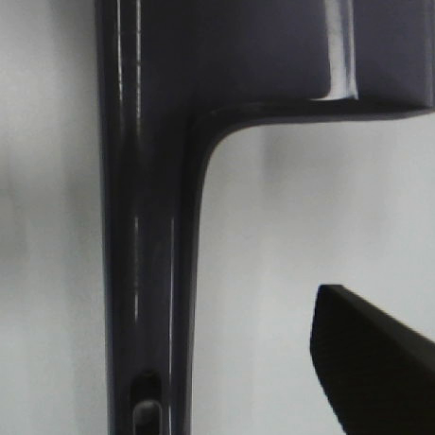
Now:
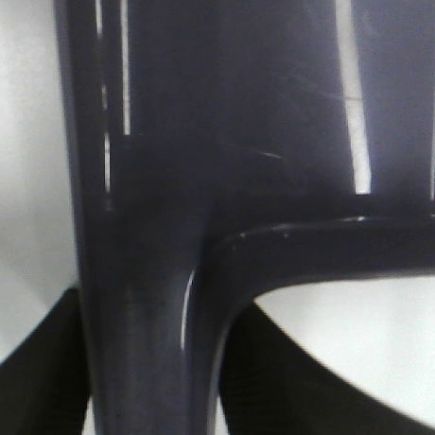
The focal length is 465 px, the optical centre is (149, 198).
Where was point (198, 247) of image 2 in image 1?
[185, 111]
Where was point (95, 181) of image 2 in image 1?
[109, 52]
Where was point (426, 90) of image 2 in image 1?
out of view
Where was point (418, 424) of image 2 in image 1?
on the gripper
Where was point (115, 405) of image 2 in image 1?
[121, 245]
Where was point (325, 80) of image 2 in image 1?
out of view
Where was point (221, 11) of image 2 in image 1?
out of view
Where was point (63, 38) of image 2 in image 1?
out of view
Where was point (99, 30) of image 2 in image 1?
out of view
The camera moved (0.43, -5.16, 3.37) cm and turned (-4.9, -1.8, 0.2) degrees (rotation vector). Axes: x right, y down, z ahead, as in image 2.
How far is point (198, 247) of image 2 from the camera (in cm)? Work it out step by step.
In image 1: (185, 111)
Lens distortion: small
Corrected for the turn = (185, 111) rotated by (4.9, 1.8, -0.2) degrees = (200, 69)
Disparity in y = 69 - 247 = -178 px
Pixels from centre = 69 - 198 = -129 px
Depth = (focal length · move down - pixels from centre · move ahead) / disparity = (465 · (-5.16) - (-129) · 3.37) / (-178) = (-2399.4 - (-434.73)) / (-178) = -1964.67 / (-178) = 11.0 cm
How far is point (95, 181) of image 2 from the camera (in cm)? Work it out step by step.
In image 1: (109, 52)
Lens distortion: small
Corrected for the turn = (109, 52) rotated by (4.9, 1.8, -0.2) degrees = (122, 8)
Disparity in y = 8 - 181 = -173 px
Pixels from centre = 8 - 198 = -190 px
Depth = (focal length · move down - pixels from centre · move ahead) / disparity = (465 · (-5.16) - (-190) · 3.37) / (-173) = (-2399.4 - (-640.3)) / (-173) = -1759.1 / (-173) = 10.2 cm
